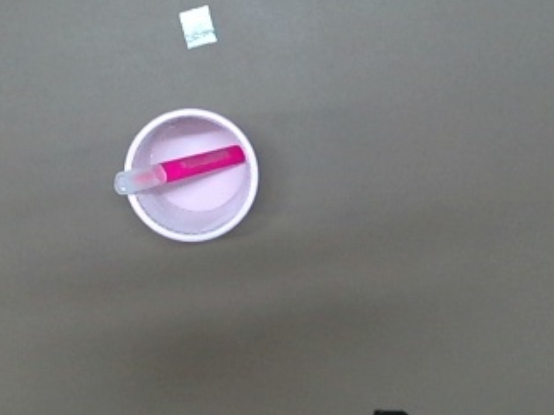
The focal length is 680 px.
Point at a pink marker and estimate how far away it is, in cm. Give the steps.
Position in the image: (139, 179)
Opposite edges: (114, 186), (243, 154)
Apparent size = √((243 - 114)² + (186 - 154)²) = 133 px
Real size ≈ 10.0 cm
Distance = focal length · real size / apparent size = 680 · 10.0 / 133 = 51.1 cm
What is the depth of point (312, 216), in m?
0.551
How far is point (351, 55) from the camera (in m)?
0.535
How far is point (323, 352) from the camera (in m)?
0.565
